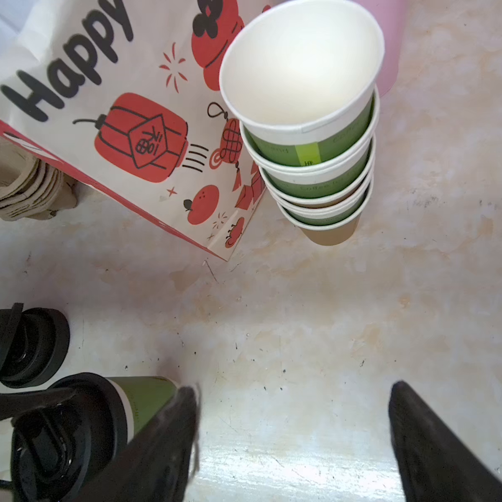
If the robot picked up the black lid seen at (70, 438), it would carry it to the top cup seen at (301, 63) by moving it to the right in the frame.
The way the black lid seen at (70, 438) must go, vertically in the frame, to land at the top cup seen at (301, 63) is up.
